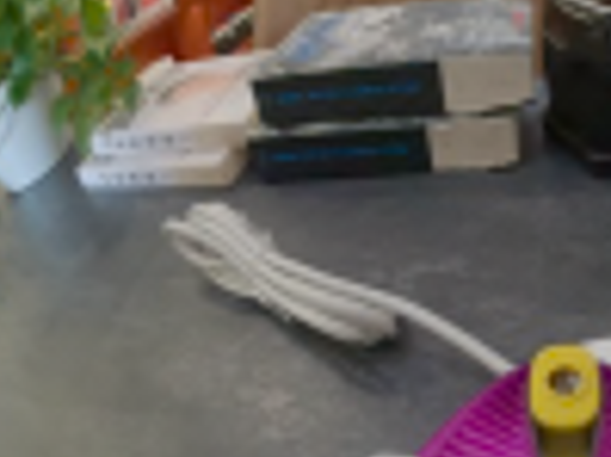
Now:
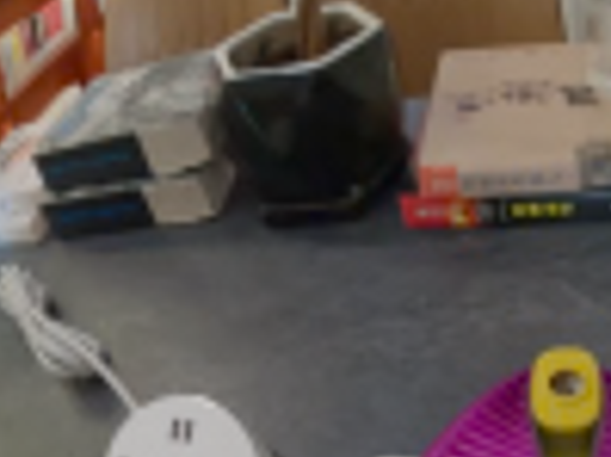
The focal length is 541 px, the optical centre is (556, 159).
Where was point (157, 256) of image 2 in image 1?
[443, 202]
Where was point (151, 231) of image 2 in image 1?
[422, 177]
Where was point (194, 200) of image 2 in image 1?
[499, 143]
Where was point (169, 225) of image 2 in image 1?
[452, 171]
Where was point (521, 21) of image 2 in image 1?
out of view
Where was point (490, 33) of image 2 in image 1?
out of view
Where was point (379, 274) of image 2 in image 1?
out of view
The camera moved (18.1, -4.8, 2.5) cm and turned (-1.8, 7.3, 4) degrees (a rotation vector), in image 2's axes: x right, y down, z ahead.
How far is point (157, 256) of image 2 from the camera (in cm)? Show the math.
Match in image 1: (443, 202)
Lens distortion: too large to triangulate
Depth ≈ 31.3 cm
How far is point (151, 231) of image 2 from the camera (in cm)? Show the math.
Match in image 1: (422, 177)
Lens distortion: too large to triangulate
Depth ≈ 33.4 cm
